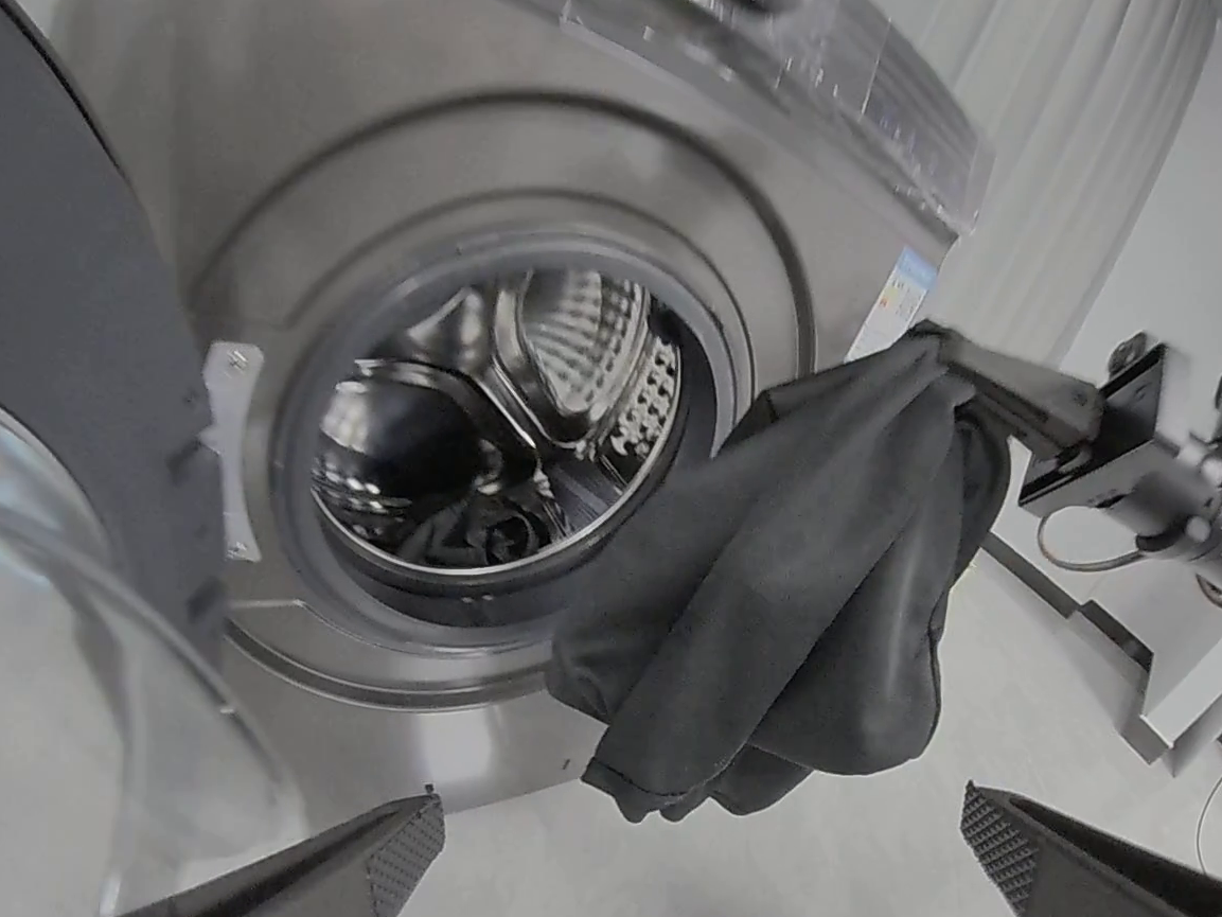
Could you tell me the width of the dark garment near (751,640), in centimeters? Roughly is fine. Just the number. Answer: 17
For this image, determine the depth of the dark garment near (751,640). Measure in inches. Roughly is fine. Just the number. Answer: 9
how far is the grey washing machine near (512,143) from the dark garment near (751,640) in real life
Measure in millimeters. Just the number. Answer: 258
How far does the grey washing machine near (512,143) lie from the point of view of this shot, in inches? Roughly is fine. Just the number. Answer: 9
